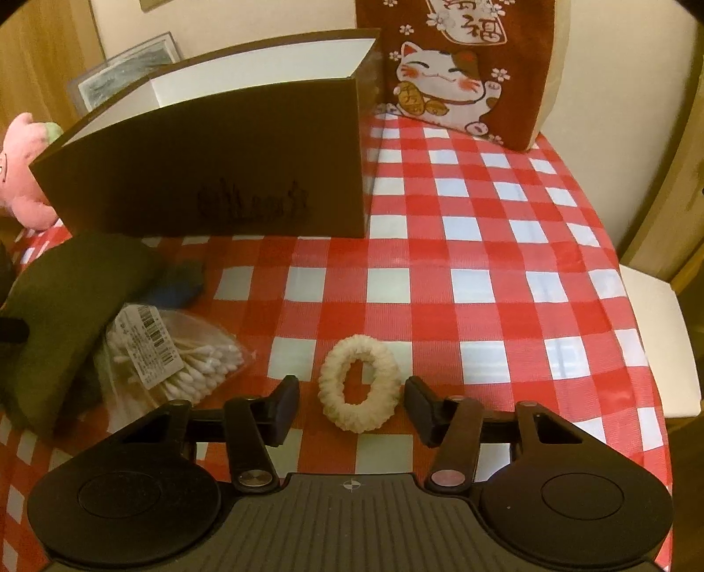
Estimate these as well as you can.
From where the picture was taken, the spot at pixel (237, 165) is about 193 mm away.
By my estimate, the spot at pixel (615, 192) is 580 mm from the camera.
Depth comparison of the spot at pixel (477, 497) and the scrunchie at (359, 390): the farther is the scrunchie at (359, 390).
